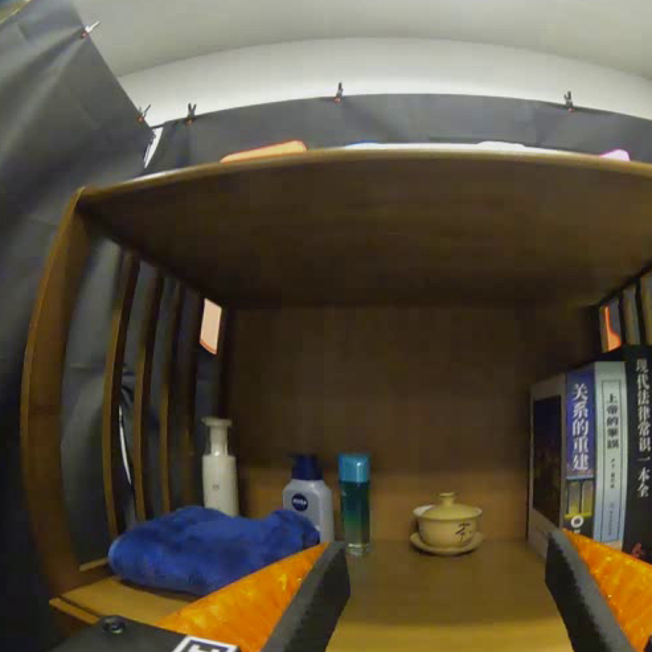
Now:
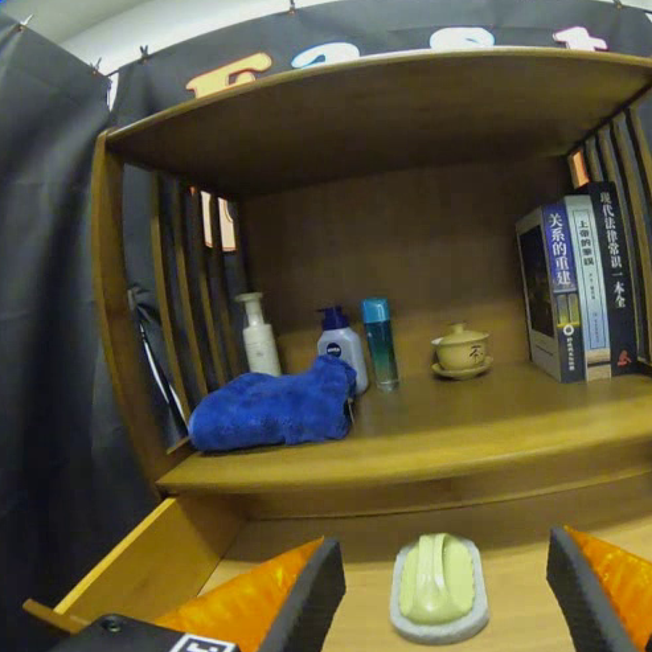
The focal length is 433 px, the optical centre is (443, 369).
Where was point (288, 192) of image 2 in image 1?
[283, 310]
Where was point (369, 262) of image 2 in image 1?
[359, 406]
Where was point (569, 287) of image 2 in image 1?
[585, 473]
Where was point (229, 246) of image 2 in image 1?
[206, 357]
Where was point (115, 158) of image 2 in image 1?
[85, 223]
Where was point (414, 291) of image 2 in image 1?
[404, 448]
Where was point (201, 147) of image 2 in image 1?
[189, 232]
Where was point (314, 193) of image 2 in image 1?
[313, 316]
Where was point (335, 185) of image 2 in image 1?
[337, 311]
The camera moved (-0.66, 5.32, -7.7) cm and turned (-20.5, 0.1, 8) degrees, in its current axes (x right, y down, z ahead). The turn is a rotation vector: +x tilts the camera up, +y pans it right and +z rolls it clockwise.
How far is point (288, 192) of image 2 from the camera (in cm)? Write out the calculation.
Match in image 1: (283, 310)
Lens distortion: too large to triangulate
Depth: about 57.1 cm
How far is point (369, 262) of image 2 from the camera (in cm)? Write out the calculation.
Match in image 1: (359, 406)
Lens distortion: too large to triangulate
Depth: about 60.4 cm
